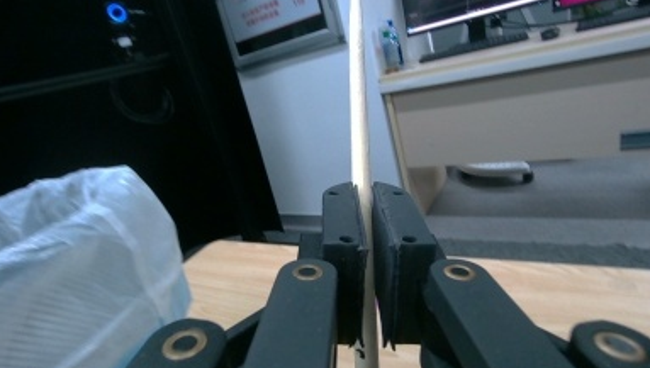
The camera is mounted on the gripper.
(1) Is the point at (138,263) more remote from the camera than the point at (605,4)? Return a boolean.
Solution: False
(2) How much farther from the camera is the point at (141,146) than the point at (73,321), in centimeters? A rough figure will do.
Solution: My estimate is 138 cm.
(3) Please determine how far apart the point at (138,263) and the point at (141,146) are. Report lengths in centimeters. A rough figure will do.
Solution: It's about 153 cm.
